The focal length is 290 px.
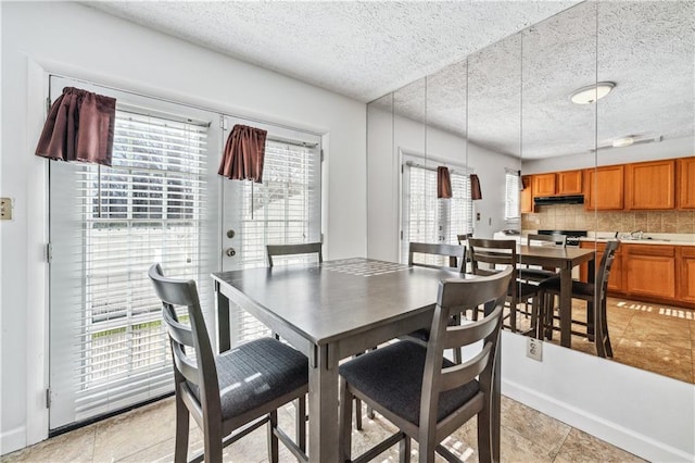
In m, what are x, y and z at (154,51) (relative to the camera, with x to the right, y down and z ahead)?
(-1.32, -1.23, 1.96)

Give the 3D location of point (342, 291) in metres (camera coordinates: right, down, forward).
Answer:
(-0.02, 0.28, 1.34)

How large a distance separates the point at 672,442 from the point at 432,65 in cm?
284

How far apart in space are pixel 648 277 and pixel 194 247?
9.71 feet

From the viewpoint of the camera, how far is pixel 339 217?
2.98 metres

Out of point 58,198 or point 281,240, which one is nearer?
point 58,198

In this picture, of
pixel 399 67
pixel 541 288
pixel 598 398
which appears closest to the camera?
pixel 598 398

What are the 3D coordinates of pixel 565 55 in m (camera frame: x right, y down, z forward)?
(1.44, -1.16, 1.90)

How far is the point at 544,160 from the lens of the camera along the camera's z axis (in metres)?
2.04

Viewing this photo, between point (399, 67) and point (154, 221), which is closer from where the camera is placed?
point (154, 221)

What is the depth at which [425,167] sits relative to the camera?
2.93 meters

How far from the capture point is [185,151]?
2.09m

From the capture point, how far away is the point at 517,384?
200 cm

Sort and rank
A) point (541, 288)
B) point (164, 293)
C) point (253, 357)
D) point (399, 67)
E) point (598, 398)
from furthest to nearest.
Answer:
point (399, 67), point (541, 288), point (598, 398), point (253, 357), point (164, 293)

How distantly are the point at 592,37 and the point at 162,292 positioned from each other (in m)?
2.64

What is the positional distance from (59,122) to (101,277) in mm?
926

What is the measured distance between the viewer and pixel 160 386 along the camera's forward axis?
6.57ft

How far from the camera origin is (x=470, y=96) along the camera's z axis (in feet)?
8.10

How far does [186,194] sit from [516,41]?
102 inches

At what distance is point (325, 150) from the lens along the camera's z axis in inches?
112

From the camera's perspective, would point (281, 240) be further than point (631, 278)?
Yes

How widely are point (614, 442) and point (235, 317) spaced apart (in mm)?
2565

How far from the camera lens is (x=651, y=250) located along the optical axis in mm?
1704
